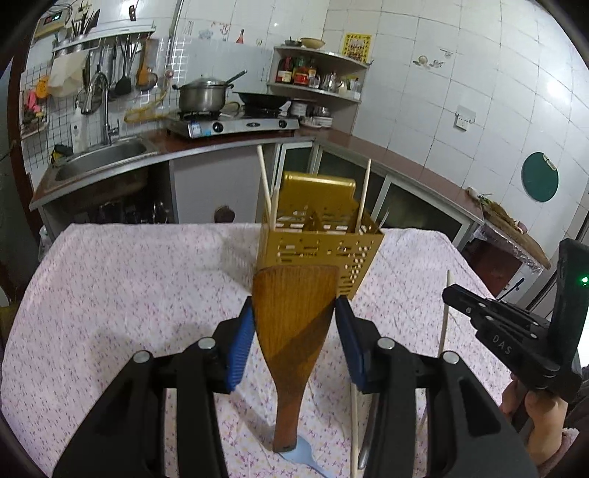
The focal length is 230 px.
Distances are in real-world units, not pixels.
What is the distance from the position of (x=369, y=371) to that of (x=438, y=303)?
1.295ft

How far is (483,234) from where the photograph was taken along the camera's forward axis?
2.942 ft

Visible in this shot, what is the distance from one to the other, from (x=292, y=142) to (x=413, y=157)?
3.023 ft

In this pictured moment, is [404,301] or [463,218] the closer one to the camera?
[404,301]

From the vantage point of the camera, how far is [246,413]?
0.188 m

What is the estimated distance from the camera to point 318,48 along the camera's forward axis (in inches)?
46.72

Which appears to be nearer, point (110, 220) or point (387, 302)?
point (387, 302)

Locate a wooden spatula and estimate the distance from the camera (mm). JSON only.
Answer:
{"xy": [290, 368], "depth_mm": 115}

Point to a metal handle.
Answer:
[367, 441]

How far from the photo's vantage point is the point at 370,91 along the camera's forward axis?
1413 mm

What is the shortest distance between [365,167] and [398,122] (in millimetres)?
636

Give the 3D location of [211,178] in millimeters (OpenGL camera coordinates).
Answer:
(-400, 304, -1004)

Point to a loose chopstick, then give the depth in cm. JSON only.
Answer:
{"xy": [354, 422], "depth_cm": 19.2}

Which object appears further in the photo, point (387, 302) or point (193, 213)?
point (193, 213)

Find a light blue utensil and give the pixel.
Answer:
[300,454]

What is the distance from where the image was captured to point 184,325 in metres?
0.255

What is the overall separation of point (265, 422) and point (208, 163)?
3.305 feet

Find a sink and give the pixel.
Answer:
(107, 157)

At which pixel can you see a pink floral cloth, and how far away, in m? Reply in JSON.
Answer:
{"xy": [130, 286], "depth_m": 0.272}

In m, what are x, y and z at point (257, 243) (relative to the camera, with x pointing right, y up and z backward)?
(-0.068, -0.003, -0.410)

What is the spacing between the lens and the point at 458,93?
983mm

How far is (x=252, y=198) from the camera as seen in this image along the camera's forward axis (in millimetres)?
1326

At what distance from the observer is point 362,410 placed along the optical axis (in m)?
0.207
